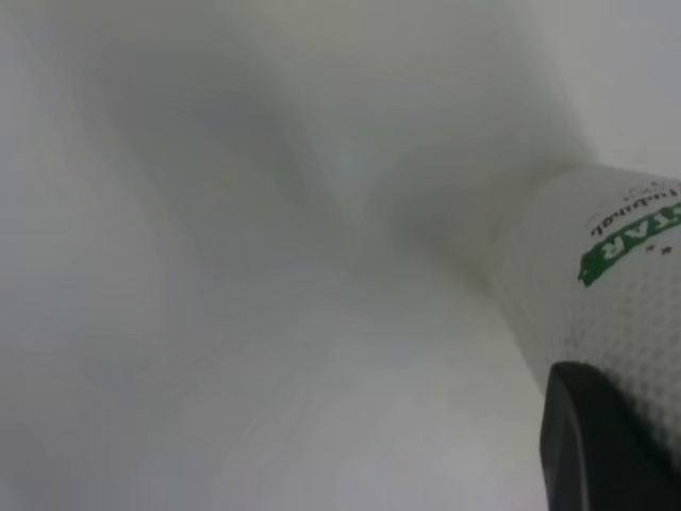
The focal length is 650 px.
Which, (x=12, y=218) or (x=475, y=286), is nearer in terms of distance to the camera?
(x=12, y=218)

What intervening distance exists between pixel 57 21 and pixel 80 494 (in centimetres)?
15.7

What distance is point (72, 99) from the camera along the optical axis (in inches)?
8.09

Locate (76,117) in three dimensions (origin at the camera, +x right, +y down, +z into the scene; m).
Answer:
(-0.085, -0.046, 0.207)

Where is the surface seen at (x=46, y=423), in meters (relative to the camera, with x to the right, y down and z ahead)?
(-0.102, 0.054, 0.223)

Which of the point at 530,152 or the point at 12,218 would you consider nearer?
the point at 12,218

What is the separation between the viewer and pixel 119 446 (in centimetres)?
22.9

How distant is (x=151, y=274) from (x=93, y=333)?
0.092 ft

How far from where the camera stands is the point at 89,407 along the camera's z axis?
0.224 m

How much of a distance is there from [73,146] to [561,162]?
0.546 ft

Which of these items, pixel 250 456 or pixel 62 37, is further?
pixel 250 456

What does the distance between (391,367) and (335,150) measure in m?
0.082

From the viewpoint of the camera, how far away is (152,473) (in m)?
0.232

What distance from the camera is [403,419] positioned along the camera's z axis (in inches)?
9.68

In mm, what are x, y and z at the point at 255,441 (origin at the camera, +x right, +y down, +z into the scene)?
(-33, 65, 237)

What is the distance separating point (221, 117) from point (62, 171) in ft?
0.174

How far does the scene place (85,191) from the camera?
21.1 centimetres

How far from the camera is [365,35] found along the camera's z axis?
8.57 inches

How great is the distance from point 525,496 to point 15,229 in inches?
8.29

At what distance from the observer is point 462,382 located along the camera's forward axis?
24.8 centimetres

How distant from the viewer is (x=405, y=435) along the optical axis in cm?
24.7
